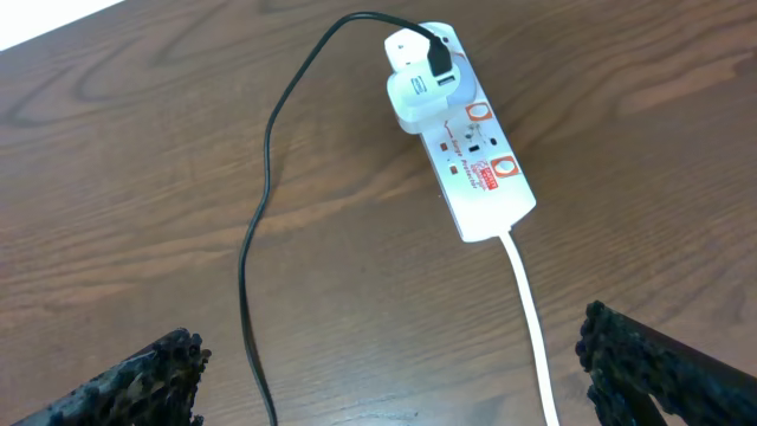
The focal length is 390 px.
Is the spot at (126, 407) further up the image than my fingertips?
no
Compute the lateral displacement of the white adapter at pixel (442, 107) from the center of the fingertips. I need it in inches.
2.1in right
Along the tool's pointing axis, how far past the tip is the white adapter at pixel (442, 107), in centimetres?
24.1cm
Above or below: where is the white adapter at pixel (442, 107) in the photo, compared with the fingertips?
above
